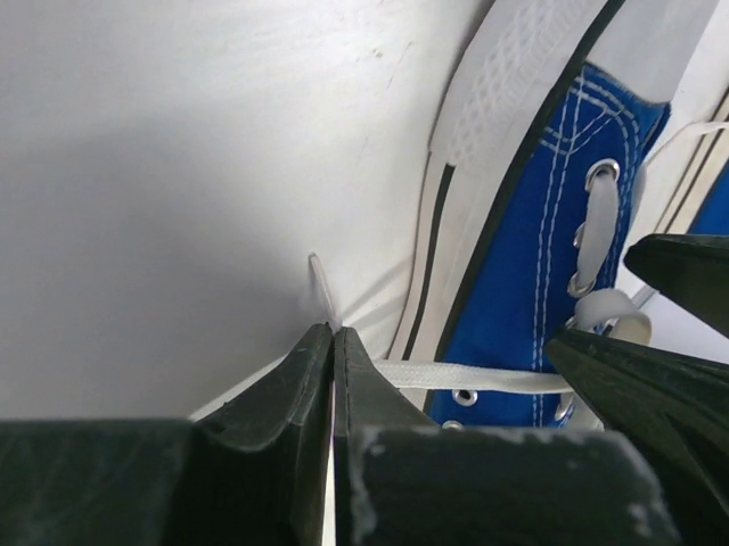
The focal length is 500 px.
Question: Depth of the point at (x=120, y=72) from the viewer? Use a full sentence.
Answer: Relative to the camera, the point at (x=120, y=72) sits at a depth of 7.7cm.

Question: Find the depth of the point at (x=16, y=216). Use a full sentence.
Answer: The range from the camera to the point at (x=16, y=216) is 7.7cm.

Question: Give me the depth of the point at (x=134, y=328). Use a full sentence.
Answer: Measured from the camera, the point at (x=134, y=328) is 10.4cm away.

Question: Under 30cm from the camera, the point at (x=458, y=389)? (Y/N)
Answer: Y.

